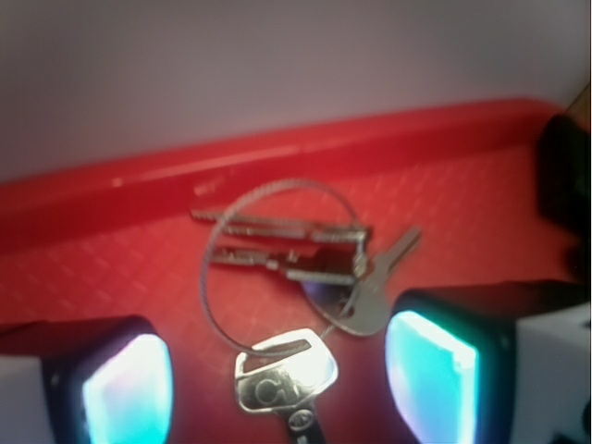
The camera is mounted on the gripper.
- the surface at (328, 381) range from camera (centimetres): 10
